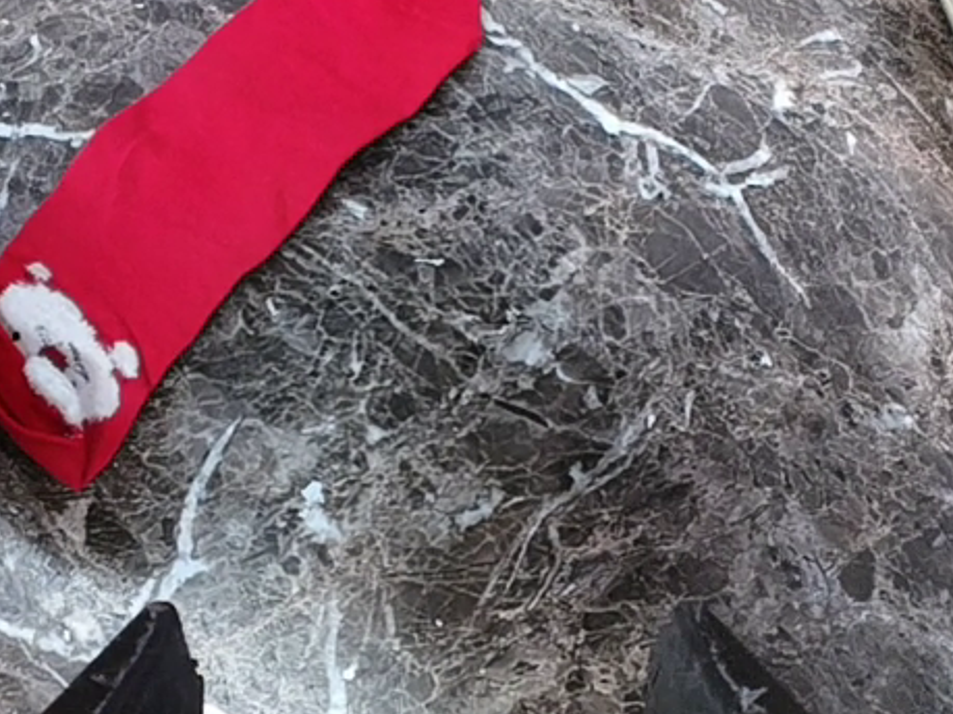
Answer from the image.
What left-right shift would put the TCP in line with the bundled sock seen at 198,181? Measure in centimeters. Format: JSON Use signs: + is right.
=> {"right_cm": -7.3}
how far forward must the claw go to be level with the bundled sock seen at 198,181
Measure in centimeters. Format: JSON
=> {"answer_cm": 16.3}
